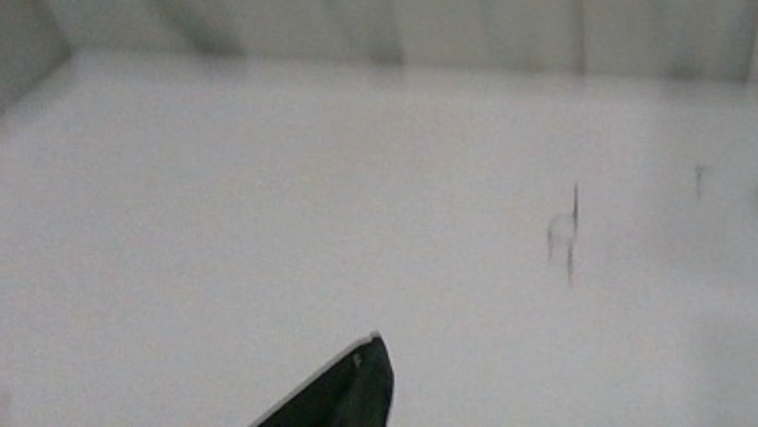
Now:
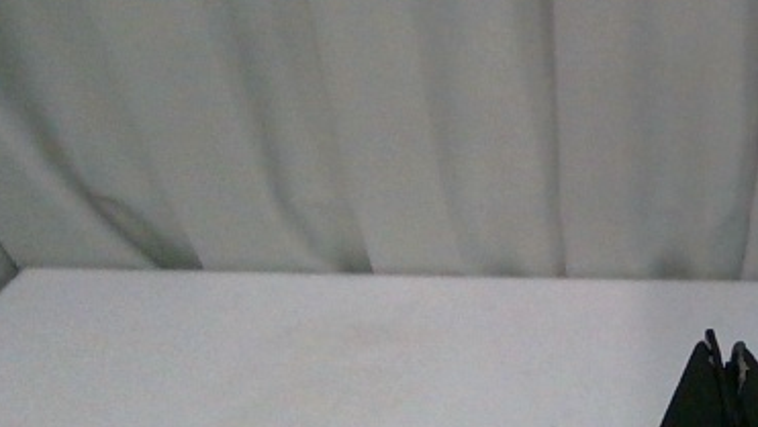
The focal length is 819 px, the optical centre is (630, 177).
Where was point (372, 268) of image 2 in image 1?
[405, 61]
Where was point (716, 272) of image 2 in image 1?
[724, 76]
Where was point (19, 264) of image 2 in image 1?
[72, 46]
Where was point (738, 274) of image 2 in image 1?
[744, 78]
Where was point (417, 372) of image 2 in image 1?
[451, 142]
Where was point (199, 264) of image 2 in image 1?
[243, 51]
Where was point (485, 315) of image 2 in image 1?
[511, 101]
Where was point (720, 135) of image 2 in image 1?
out of view
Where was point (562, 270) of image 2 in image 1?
[582, 68]
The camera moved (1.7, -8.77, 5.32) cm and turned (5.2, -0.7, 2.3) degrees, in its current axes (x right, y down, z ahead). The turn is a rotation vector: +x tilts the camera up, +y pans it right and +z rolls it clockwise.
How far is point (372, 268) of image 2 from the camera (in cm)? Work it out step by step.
Match in image 1: (405, 61)
Lens distortion: small
Corrected for the turn = (405, 61) rotated by (-5.2, 0.7, -2.3) degrees = (415, 145)
Shift in y = 145 − 268 = -123 px
Pixels from centre = 145 − 177 = -32 px
Depth = (focal length × move down − pixels from centre × move ahead) / shift = (819 × (-8.77) − (-32) × 5.32) / (-123) = (-7182.63 − (-170.24)) / (-123) = -7012.39 / (-123) = 57.0 cm
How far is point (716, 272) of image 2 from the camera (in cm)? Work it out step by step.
Match in image 1: (724, 76)
Lens distortion: small
Corrected for the turn = (724, 76) rotated by (-5.2, 0.7, -2.3) degrees = (731, 147)
Shift in y = 147 − 272 = -125 px
Pixels from centre = 147 − 177 = -30 px
Depth = (focal length × move down − pixels from centre × move ahead) / shift = (819 × (-8.77) − (-30) × 5.32) / (-125) = (-7182.63 − (-159.6)) / (-125) = -7023.03 / (-125) = 56.2 cm
